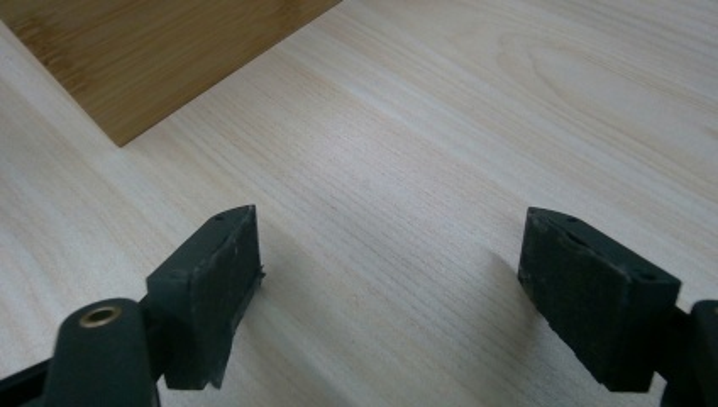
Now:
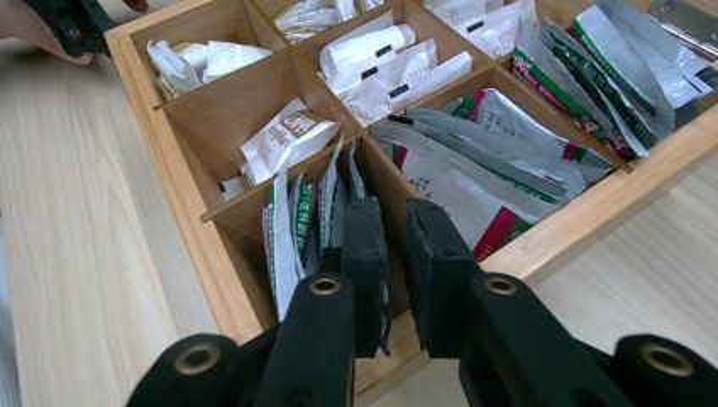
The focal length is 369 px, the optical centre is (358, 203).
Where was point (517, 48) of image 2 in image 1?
out of view
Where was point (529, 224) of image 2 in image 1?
out of view
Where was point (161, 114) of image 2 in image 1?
out of view
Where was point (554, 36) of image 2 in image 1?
out of view
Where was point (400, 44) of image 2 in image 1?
out of view
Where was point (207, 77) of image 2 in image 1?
out of view
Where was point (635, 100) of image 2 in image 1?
out of view
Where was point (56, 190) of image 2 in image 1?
out of view
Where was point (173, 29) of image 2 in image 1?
out of view
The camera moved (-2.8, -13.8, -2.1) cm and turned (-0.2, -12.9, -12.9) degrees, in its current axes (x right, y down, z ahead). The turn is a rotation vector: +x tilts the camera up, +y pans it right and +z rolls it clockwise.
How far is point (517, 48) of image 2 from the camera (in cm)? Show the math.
In image 1: out of view, so can't triangulate
Estimated depth ≈ 16.3 cm
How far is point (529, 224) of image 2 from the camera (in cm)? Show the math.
In image 1: out of view, so can't triangulate
Estimated depth ≈ 13.1 cm
